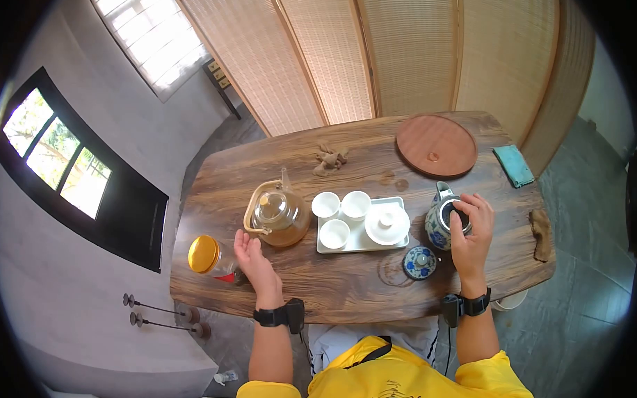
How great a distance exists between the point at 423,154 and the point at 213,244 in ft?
1.83

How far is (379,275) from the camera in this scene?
0.42 m

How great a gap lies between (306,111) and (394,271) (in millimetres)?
1319

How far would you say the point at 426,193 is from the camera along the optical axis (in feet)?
1.59

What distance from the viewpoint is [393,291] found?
0.40 m

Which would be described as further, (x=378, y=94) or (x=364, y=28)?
(x=378, y=94)

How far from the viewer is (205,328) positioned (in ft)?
3.71

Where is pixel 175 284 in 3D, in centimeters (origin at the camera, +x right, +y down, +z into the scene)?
(-46.7, 27.7, 54.4)

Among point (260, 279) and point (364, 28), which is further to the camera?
point (364, 28)

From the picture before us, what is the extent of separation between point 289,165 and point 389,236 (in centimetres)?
38.3

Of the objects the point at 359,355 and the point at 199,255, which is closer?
the point at 199,255

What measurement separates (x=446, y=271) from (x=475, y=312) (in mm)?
123

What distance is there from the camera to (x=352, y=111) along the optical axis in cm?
119.2

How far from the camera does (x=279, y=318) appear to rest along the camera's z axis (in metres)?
0.36

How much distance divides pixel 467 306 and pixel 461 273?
0.07 meters

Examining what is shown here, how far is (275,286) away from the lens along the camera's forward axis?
37.8 centimetres

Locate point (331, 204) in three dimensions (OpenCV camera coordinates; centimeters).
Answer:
(2.9, 1.1, 48.6)

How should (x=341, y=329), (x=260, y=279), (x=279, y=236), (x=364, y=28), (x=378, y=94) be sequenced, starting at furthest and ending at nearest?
(x=378, y=94)
(x=364, y=28)
(x=341, y=329)
(x=279, y=236)
(x=260, y=279)

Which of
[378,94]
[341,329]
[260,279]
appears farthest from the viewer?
[378,94]

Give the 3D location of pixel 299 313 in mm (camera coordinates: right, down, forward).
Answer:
(-35, 216, 360)

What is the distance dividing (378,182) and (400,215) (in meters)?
0.15

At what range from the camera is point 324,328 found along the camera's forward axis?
55.7cm

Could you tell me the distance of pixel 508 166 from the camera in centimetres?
42.2
